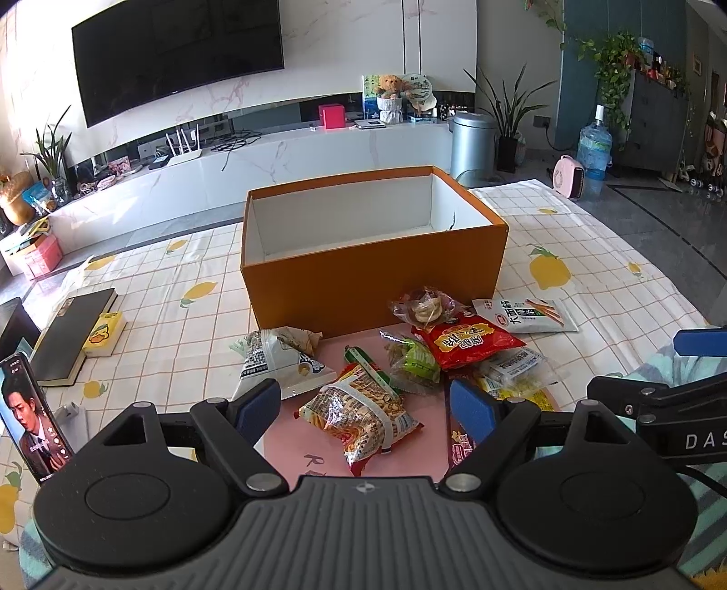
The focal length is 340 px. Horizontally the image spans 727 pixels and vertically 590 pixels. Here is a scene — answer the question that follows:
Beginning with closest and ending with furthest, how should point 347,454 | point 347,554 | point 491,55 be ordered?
point 347,554 → point 347,454 → point 491,55

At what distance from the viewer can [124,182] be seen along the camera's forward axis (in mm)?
1399

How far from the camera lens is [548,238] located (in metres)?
0.546

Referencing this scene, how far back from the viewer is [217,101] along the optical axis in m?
1.496

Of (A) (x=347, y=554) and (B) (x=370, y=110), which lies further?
(B) (x=370, y=110)

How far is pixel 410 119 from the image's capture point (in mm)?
1748

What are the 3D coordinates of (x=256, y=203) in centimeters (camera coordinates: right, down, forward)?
(-16.1, -14.8, 46.9)

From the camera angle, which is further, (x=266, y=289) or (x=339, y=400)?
(x=266, y=289)

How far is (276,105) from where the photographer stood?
1640mm

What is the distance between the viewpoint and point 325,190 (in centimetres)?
48.3

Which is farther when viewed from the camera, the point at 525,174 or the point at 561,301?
the point at 525,174

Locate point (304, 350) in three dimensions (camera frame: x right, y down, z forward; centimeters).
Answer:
(-6.0, 4.7, 33.2)

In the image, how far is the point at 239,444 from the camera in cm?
7.2

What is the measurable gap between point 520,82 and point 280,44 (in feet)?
5.082

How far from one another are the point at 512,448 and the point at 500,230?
1.068ft

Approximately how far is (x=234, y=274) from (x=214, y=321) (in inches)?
4.04

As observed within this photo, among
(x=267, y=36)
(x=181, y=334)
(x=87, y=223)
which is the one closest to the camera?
(x=181, y=334)

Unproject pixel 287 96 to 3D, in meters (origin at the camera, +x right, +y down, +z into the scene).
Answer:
(-0.430, -1.150, 1.594)

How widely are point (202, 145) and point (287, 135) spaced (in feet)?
1.671

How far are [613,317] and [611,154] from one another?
2.529 m

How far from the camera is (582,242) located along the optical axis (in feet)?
1.764

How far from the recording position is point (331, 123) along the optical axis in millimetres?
1671

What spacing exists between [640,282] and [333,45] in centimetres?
181.8
